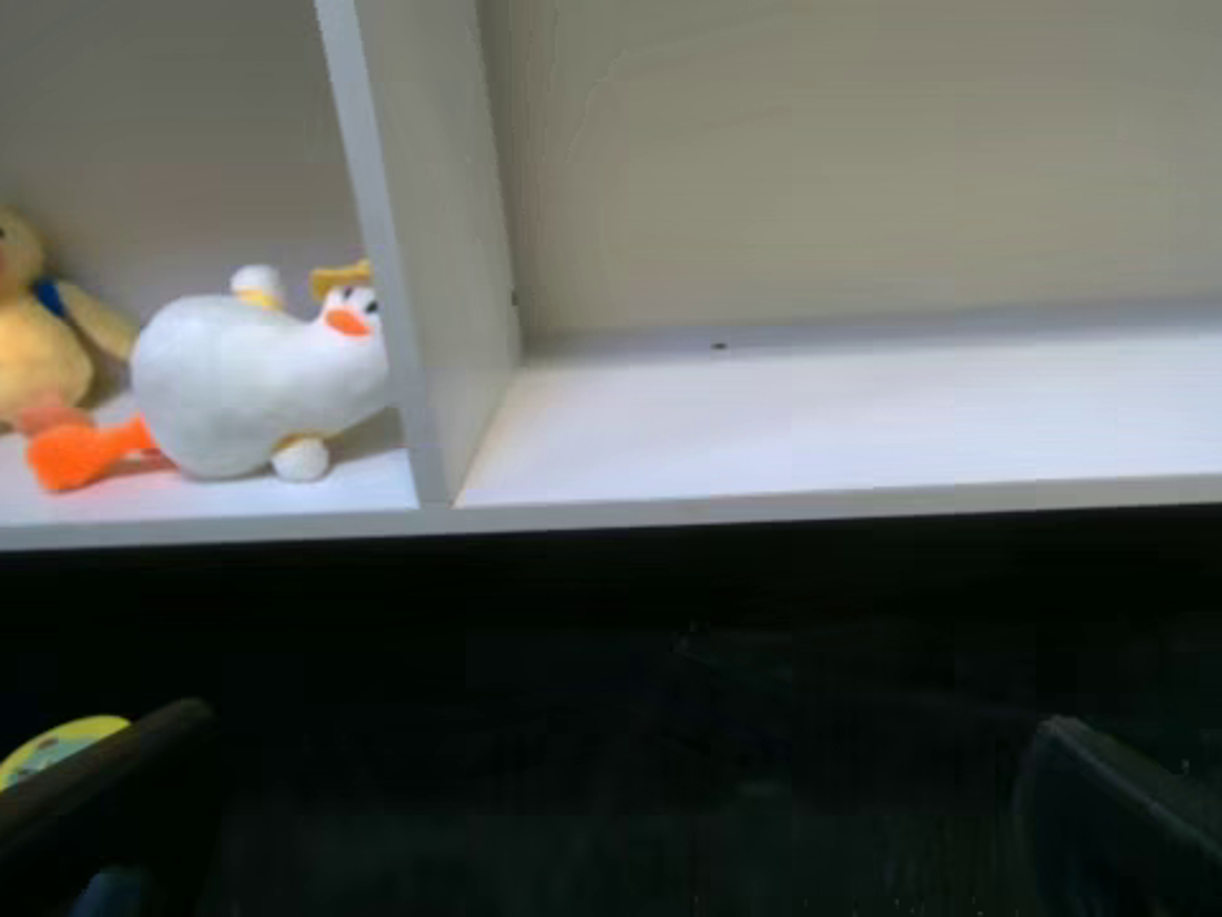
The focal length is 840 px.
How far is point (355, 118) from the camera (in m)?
0.266
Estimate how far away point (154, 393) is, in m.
0.331
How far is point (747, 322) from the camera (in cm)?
46.9
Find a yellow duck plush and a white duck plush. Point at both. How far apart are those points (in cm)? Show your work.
Yellow duck plush: at (3, 319), depth ≈ 40.8 cm
White duck plush: at (258, 383), depth ≈ 32.7 cm
Offset in the image plane ≈ 16.7 cm
Depth offset = 40.8 − 32.7 = 8.1 cm
Distance = √(offset in the image plane² + depth offset²) = √(16.7² + 8.1²) = 18.6 cm
